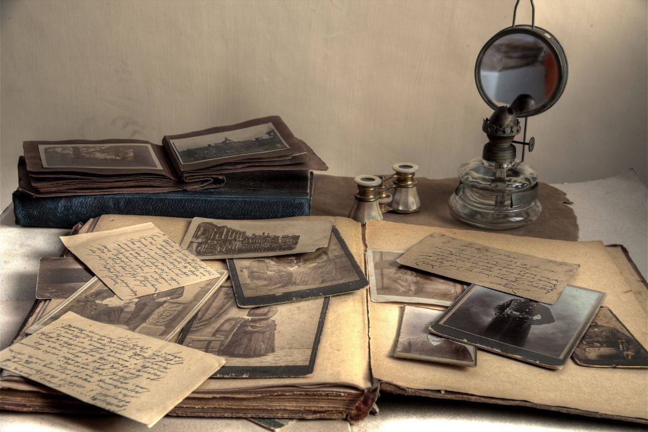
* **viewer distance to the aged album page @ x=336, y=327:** 691 mm
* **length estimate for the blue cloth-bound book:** 273 mm
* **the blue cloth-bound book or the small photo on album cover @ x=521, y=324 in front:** The small photo on album cover
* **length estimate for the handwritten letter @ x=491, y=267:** 136 mm
